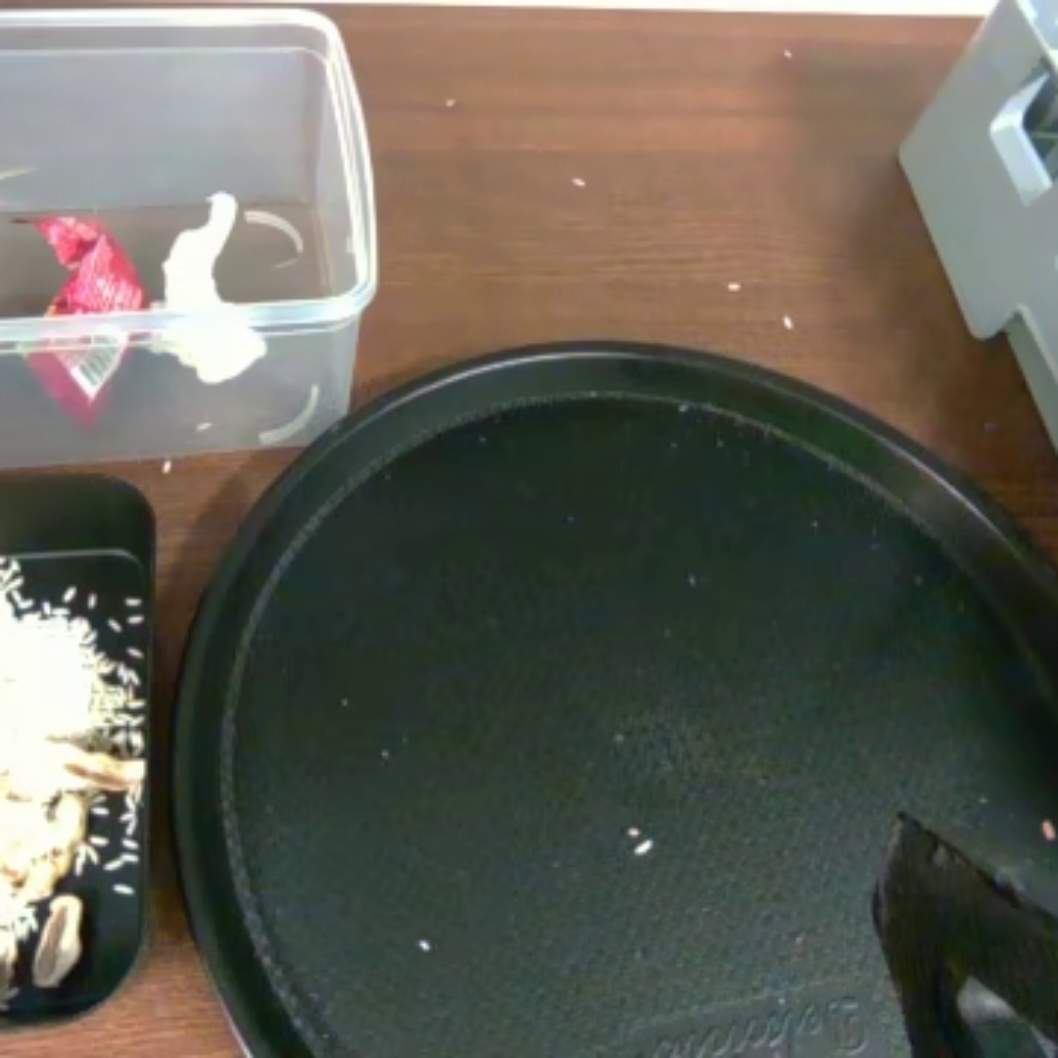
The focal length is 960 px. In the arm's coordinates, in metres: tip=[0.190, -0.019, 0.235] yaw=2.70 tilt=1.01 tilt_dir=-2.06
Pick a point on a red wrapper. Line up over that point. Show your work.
Red wrapper: pixel (77, 365)
Spot straight below the gripper: (362, 1039)
Offset right in the image ~ -0.112 m
Offset up in the image ~ 0.208 m
Image right, in the arm's axes = (cos(yaw), sin(yaw)) = (cos(2.70), sin(2.70)) = (-0.904, 0.427)
Image up, in the arm's axes = (-sin(yaw), cos(yaw)) = (-0.427, -0.904)
Move = offset right * image right + offset up * image up = -0.112 * (-0.904, 0.427) + 0.208 * (-0.427, -0.904) = (0.012, -0.236) m
New position = tip + move = (0.190, -0.019) + (0.012, -0.236) = (0.202, -0.255) m
Distance to move = sqrt(0.012**2 + (-0.236)**2) = 0.236 m
Lined up already (within 0.02 m)? 0.236 >= 0.02, so no
